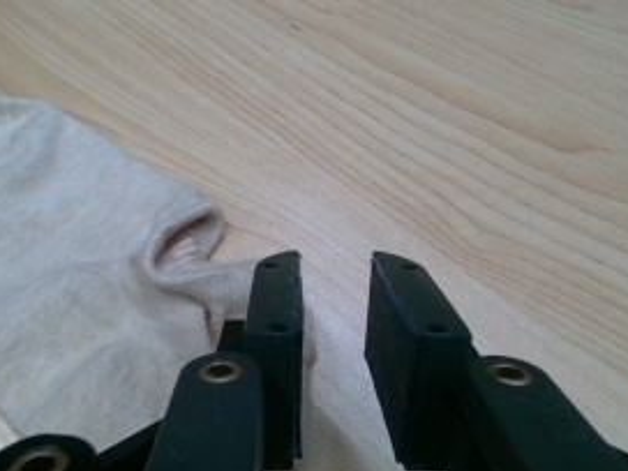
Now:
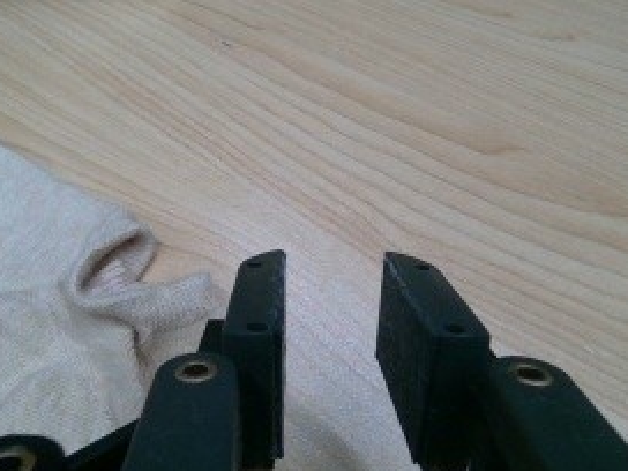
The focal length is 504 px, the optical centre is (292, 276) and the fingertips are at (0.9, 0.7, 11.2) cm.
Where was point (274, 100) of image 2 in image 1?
[343, 86]
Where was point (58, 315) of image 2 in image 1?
[129, 289]
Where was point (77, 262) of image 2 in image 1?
[150, 237]
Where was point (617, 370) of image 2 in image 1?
out of view
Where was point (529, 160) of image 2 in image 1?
[609, 160]
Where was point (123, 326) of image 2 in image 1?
[195, 305]
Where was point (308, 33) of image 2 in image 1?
[378, 19]
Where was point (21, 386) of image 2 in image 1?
[94, 357]
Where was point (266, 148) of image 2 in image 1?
[336, 135]
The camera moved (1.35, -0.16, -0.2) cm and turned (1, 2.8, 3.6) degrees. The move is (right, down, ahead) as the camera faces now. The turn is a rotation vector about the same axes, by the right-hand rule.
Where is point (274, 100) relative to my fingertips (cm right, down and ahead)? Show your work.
Same point in image 1: (343, 86)
Lens distortion: small
With the camera's turn undone = (343, 86) rotated by (-1, -2.8, -3.6) degrees = (306, 95)
Disparity in x = 306 - 274 = 32 px
Pixels from centre = 306 - 292 = 14 px
Depth = (focal length * move right - pixels from centre * move ahead) / disparity = (504 * 1.35 - 14 * (-0.2)) / 32 = (680.4 - (-2.8)) / 32 = 683.2 / 32 = 21.4 cm
Right of the camera = (x - centre x) * depth / focal length = (274 - 292) * 21.4 / 504 = -0.8 cm
Down from the camera = (y - centre y) * depth / focal length = (100 - 276) * 21.4 / 504 = -7.5 cm
Offset = (right, down, depth) - fingertips = (-0.8, -7.5, 21.4) - (0.9, 0.7, 11.2) = (-1.7, -8.2, 10.2) cm
If I closed now, would that point be between the fingertips? no
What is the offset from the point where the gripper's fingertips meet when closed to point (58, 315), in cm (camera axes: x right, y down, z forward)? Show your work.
Same point in image 1: (129, 289)
Lens distortion: small
With the camera's turn undone = (129, 289) rotated by (-1, -2.8, -3.6) degrees = (103, 309)
Disparity in x = 103 - 58 = 45 px
Pixels from centre = 103 - 292 = -189 px
Depth = (focal length * move right - pixels from centre * move ahead) / disparity = (504 * 1.35 - (-189) * (-0.2)) / 45 = (680.4 - 37.8) / 45 = 642.6 / 45 = 14.3 cm
Right of the camera = (x - centre x) * depth / focal length = (58 - 292) * 14.3 / 504 = -6.6 cm
Down from the camera = (y - centre y) * depth / focal length = (315 - 276) * 14.3 / 504 = 1.1 cm
Offset = (right, down, depth) - fingertips = (-6.6, 1.1, 14.3) - (0.9, 0.7, 11.2) = (-7.5, 0.4, 3.1) cm
If I closed now, would that point be between the fingertips? no
